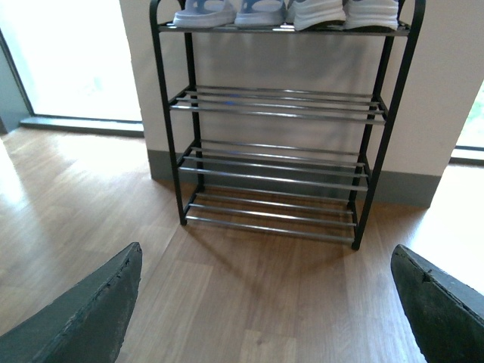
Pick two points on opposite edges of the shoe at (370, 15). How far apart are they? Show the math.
Real span: about 8.1 cm
Edge pixels: (346, 15), (397, 15)
Apparent span = 397 - 346 = 51 px
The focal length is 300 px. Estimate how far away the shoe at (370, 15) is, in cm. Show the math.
Depth = focal length * real span / apparent span = 300 * 8.1 / 51 = 47.6 cm
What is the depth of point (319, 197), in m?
1.034
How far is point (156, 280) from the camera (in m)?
0.733
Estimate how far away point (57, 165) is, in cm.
123.6
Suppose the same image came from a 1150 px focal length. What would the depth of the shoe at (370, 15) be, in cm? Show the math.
Depth = focal length * real span / apparent span = 1150 * 8.1 / 51 = 182.6 cm
